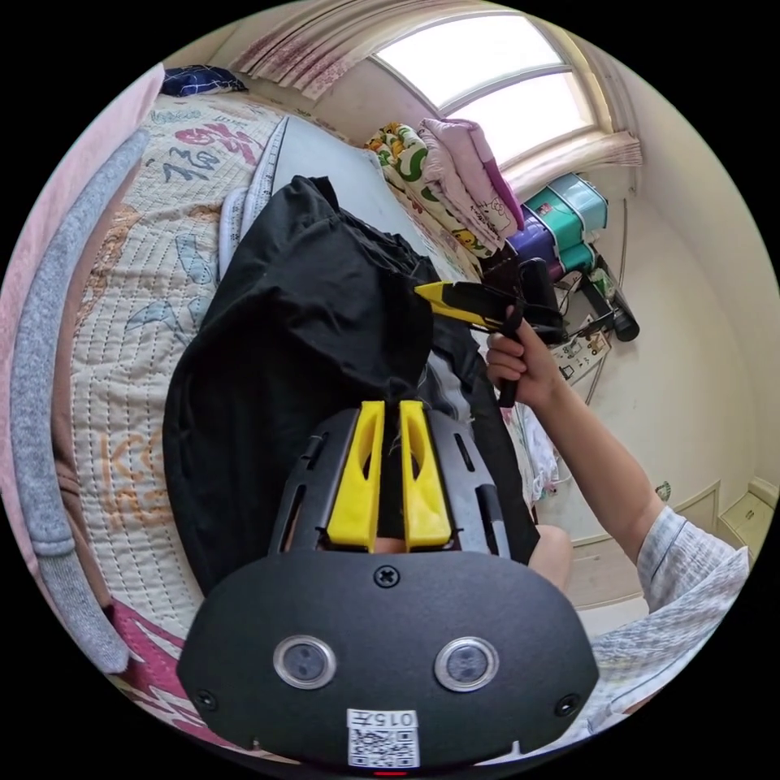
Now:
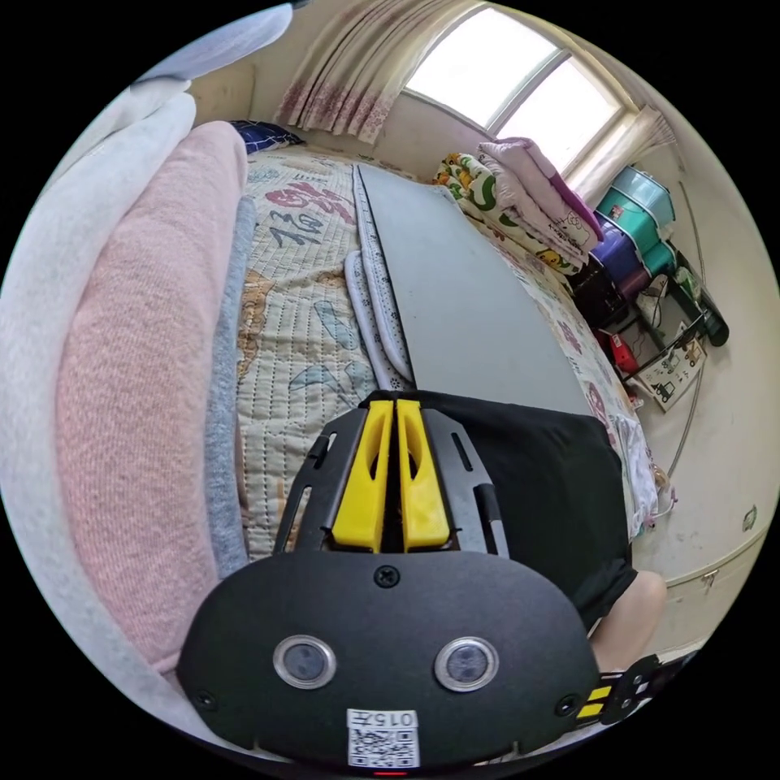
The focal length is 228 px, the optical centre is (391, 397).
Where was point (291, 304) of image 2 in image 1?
[152, 237]
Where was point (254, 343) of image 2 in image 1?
[105, 280]
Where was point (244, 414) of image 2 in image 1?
[79, 360]
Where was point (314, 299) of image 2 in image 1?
[179, 232]
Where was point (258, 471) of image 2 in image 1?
[84, 425]
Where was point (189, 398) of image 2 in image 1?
moved
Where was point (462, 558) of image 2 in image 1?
on the gripper
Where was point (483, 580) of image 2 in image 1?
on the gripper
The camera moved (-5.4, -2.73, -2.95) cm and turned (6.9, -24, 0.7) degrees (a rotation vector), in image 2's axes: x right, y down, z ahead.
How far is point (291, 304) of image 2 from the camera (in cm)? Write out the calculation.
Match in image 1: (152, 237)
Lens distortion: too large to triangulate
Depth ≈ 25.0 cm
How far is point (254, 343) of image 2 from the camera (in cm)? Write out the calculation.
Match in image 1: (105, 280)
Lens distortion: too large to triangulate
Depth ≈ 21.3 cm
